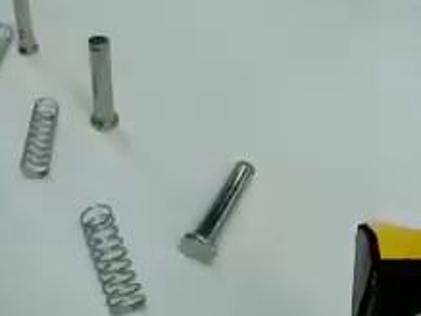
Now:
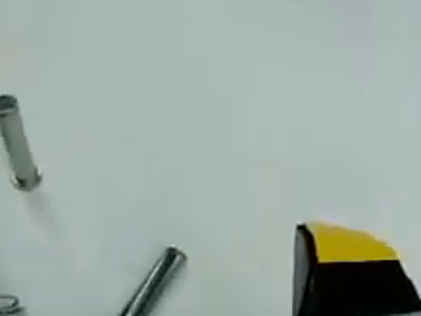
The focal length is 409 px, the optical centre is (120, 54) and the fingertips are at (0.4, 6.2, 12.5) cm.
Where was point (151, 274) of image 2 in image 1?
[229, 180]
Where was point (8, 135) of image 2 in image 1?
[97, 74]
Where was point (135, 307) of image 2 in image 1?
[220, 205]
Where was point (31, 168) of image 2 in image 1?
[111, 111]
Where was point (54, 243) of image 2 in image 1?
[138, 166]
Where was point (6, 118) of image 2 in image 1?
[98, 54]
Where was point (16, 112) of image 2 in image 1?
[106, 50]
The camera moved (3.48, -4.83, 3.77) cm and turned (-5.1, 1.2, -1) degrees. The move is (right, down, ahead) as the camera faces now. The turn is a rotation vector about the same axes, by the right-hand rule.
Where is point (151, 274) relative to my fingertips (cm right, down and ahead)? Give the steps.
Match in image 1: (229, 180)
Lens distortion: too large to triangulate
Depth by eye ~ 15.9 cm
Right of the camera ~ 1.3 cm
Down from the camera ~ 9.5 cm
From the fingertips = (right, down, depth) - fingertips = (1.3, 9.5, 15.9) - (0.4, 6.2, 12.5) = (0.9, 3.3, 3.4) cm
Between the fingers? no
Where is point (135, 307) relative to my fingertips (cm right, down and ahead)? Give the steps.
Match in image 1: (220, 205)
Lens distortion: too large to triangulate
Depth by eye ~ 14.6 cm
Right of the camera ~ 0.6 cm
Down from the camera ~ 10.5 cm
From the fingertips = (right, down, depth) - fingertips = (0.6, 10.5, 14.6) - (0.4, 6.2, 12.5) = (0.2, 4.3, 2.1) cm
Between the fingers? no
